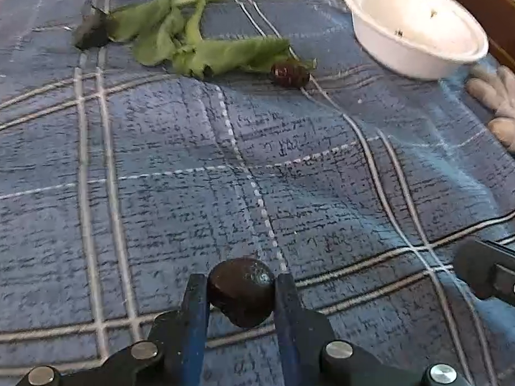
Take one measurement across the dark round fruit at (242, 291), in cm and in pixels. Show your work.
Physical size ≈ 2.3 cm
Endpoints: (222, 313), (266, 265)
Apparent size = √((266 − 222)² + (313 − 265)²) = 65 px
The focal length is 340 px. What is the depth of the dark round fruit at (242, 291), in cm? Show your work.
Distance from the camera = focal length × physical size ÷ apparent size = 340 × 2.3 ÷ 65 = 12.0 cm
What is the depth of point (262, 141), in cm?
18.8
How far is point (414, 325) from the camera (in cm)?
13.8
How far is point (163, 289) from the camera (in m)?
0.137
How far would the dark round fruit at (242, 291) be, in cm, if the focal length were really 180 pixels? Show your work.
Distance from the camera = focal length × physical size ÷ apparent size = 180 × 2.3 ÷ 65 = 6.4 cm
